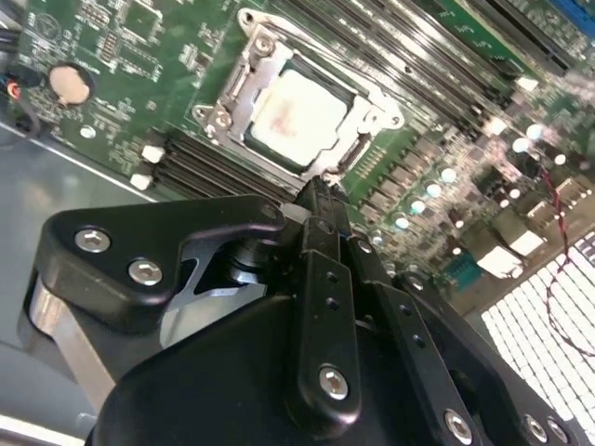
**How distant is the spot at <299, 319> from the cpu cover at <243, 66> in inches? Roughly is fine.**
6 in

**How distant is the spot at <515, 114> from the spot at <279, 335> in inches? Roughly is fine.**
8 in

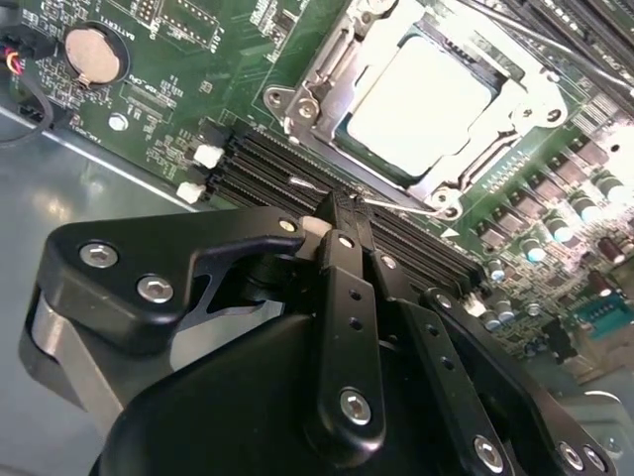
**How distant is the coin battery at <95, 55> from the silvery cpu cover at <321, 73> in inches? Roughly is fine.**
3 in

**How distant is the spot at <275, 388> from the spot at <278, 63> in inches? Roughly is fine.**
5 in

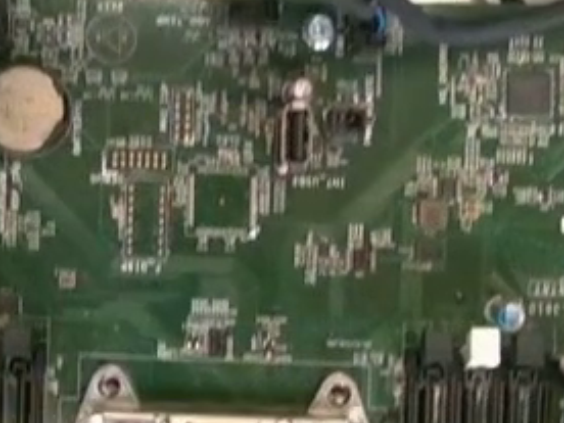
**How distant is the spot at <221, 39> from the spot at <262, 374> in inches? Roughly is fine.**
3 in

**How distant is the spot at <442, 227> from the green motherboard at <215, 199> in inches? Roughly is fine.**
2 in

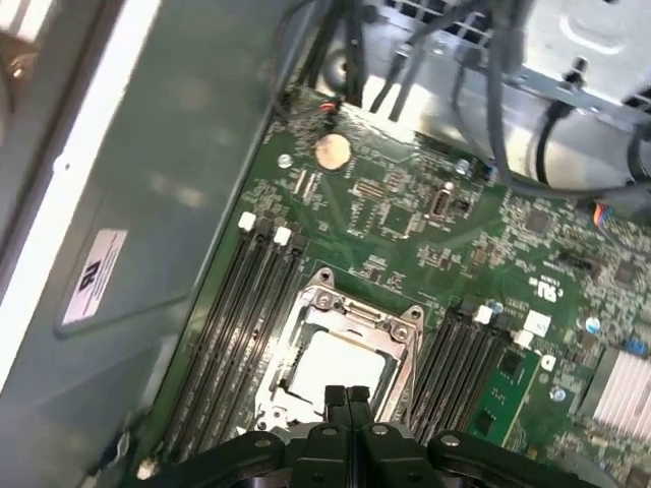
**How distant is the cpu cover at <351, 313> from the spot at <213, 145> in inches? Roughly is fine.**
5 in

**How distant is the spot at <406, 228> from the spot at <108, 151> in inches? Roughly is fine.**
6 in

